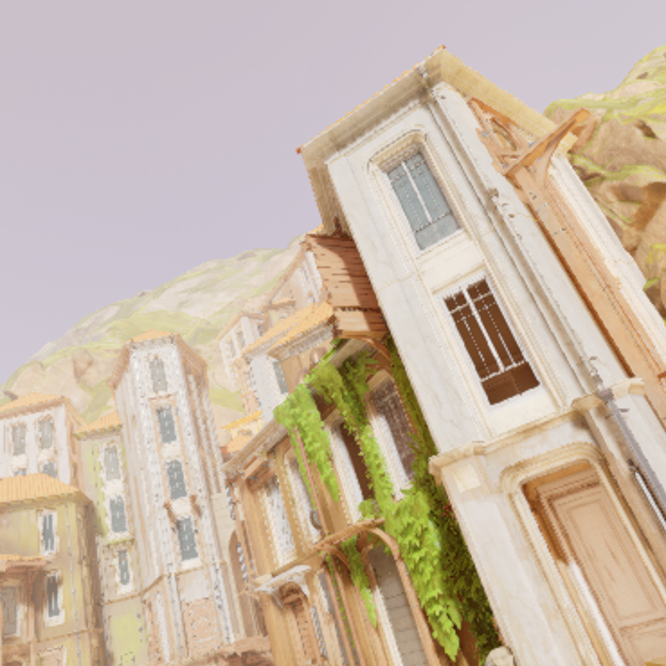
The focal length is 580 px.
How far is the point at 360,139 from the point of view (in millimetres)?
14375

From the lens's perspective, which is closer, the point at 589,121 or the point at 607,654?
the point at 607,654

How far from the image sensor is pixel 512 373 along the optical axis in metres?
19.2

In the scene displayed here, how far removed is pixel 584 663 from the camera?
381 inches

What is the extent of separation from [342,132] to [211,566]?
28.5m

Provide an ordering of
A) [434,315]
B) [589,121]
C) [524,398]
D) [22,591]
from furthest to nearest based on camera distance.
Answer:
[22,591] > [589,121] > [434,315] > [524,398]

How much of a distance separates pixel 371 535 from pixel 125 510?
1183 inches

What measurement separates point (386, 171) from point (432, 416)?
6.31m

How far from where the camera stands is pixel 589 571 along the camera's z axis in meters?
12.0

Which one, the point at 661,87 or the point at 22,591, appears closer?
the point at 661,87

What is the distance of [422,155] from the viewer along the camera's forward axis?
14.0 m

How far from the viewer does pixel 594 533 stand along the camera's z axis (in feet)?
40.0

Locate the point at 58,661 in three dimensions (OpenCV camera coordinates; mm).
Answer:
(-15955, 19031, 31788)

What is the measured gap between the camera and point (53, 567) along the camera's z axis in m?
34.1

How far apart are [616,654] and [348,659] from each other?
7.10 m

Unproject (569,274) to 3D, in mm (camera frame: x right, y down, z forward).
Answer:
(4622, -1150, 11925)

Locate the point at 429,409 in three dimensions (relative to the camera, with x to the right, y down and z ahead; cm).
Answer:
(185, 152, 1163)

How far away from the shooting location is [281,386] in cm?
3926

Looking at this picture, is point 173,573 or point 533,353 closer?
point 533,353

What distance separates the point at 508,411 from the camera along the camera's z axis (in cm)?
1127

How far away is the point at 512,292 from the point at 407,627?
929cm

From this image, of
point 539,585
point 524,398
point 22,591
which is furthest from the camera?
point 22,591

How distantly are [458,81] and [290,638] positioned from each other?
703 inches
